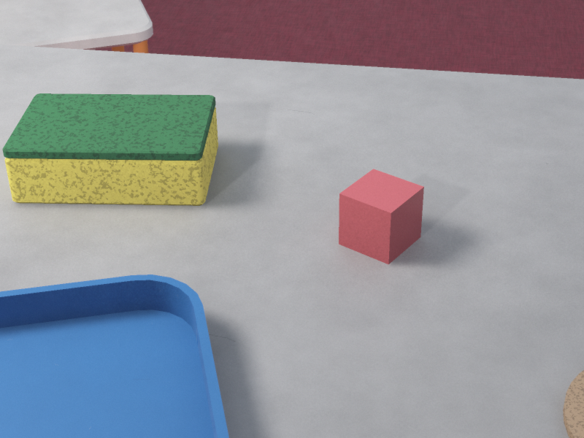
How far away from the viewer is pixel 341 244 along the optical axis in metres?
0.55

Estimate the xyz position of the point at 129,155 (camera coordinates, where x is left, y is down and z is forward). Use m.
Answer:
(0.092, -0.036, 0.568)

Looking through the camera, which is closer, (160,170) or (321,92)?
(160,170)

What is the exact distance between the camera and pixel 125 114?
23.86 inches

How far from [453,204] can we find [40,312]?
9.55 inches

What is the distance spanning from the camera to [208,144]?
1.955 feet

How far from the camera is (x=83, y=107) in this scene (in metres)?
0.61

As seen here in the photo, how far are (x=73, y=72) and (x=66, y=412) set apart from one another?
14.50 inches

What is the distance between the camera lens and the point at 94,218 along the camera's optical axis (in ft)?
1.89

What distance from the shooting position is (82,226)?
0.57 metres

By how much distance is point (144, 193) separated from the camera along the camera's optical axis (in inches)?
22.90

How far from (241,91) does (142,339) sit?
11.02 inches

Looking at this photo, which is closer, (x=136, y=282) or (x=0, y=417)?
(x=0, y=417)

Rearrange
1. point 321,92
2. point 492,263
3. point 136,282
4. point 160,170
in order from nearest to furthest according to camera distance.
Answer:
point 136,282
point 492,263
point 160,170
point 321,92

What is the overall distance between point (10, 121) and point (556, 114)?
0.37 meters

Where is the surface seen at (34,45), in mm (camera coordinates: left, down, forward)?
(467, -315, 1820)

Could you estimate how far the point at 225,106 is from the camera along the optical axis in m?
0.69
